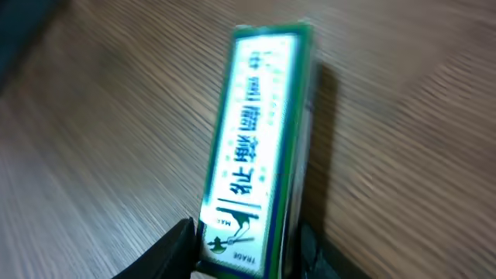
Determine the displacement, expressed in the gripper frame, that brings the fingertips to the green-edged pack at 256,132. right 0.1 inches, then up 1.5 inches, then forward 0.3 inches
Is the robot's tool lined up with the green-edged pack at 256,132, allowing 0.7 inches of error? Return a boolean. false
